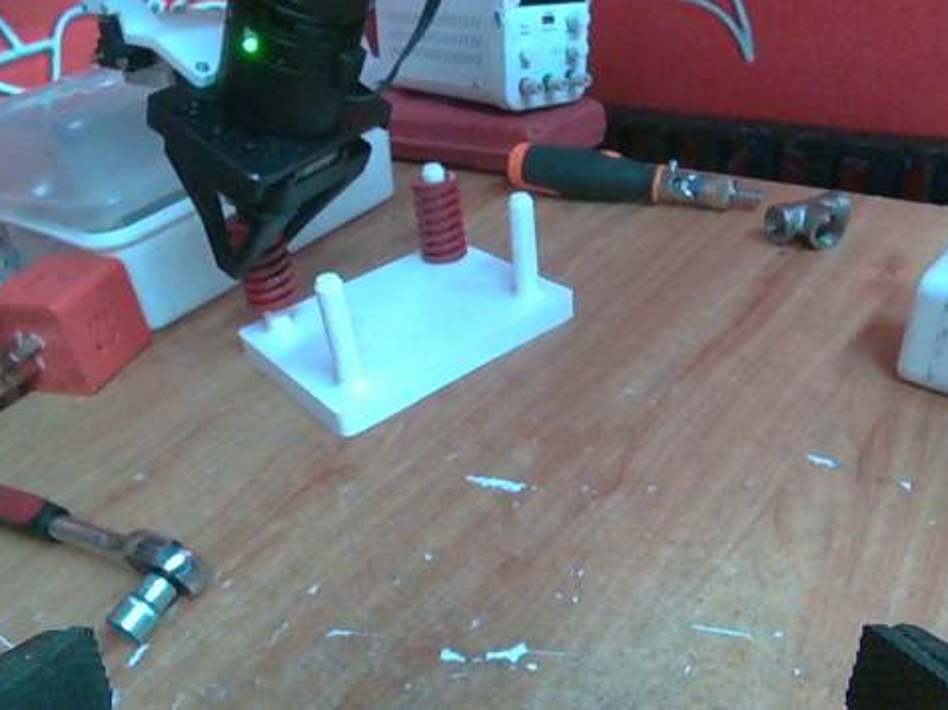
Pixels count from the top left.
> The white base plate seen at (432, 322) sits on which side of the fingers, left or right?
left
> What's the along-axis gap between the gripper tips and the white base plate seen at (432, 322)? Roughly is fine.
around 34 cm
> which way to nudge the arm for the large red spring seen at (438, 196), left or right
left
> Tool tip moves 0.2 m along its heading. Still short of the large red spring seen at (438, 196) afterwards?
yes
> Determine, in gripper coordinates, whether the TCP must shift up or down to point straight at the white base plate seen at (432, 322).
down
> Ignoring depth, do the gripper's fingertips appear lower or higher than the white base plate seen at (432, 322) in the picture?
lower
